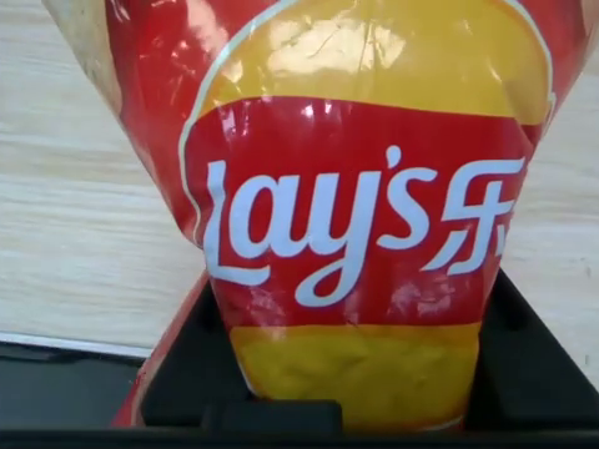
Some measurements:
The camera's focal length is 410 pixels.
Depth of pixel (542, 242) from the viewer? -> 0.252 metres.
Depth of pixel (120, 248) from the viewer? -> 0.260 metres.
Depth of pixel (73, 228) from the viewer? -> 0.267 metres.
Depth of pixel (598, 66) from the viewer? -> 0.289 metres.
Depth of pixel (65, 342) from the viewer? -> 0.243 metres.
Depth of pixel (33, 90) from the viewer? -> 0.309 metres.
